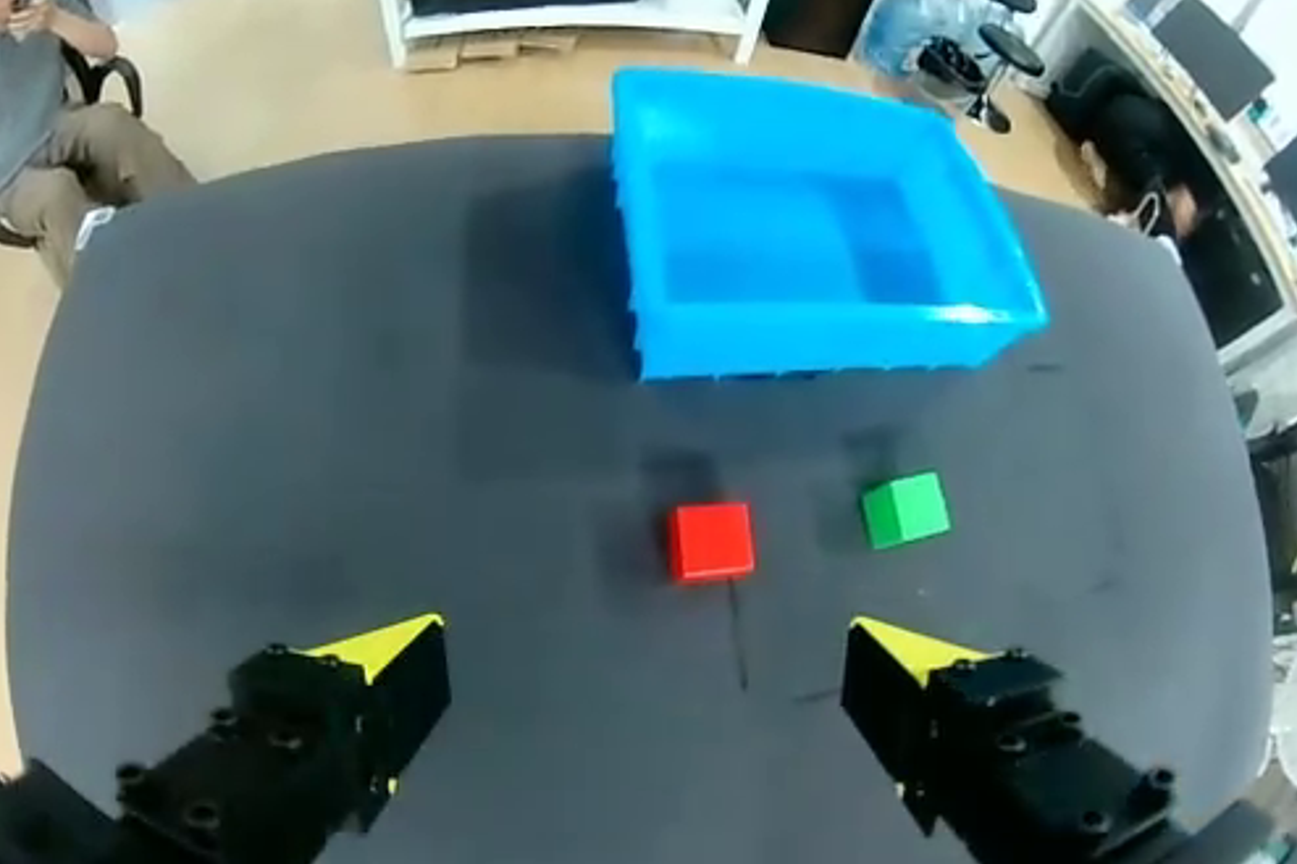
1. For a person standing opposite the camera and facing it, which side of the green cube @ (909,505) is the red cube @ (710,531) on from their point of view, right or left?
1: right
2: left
1: right
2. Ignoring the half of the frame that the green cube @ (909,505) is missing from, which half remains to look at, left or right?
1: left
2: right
2: right
